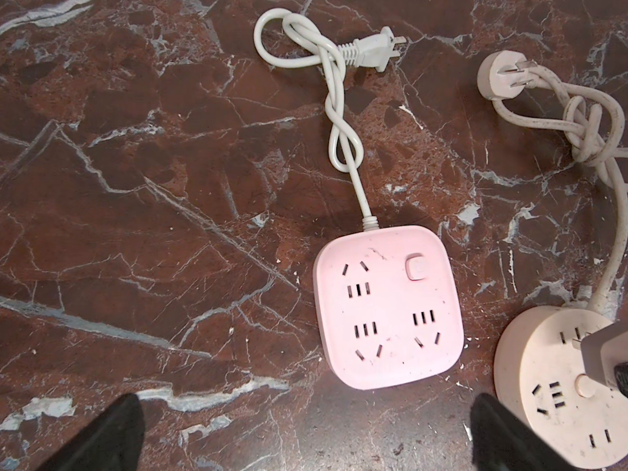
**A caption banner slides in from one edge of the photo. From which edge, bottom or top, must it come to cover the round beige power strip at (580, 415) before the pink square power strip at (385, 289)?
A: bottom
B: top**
A

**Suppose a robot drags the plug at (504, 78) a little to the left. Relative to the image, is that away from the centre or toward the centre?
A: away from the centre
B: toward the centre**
B

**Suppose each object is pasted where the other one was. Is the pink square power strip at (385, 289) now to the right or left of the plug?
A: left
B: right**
B

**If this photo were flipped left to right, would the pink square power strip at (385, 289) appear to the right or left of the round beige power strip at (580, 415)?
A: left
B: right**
B

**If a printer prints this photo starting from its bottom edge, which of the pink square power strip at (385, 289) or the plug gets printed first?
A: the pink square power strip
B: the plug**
A

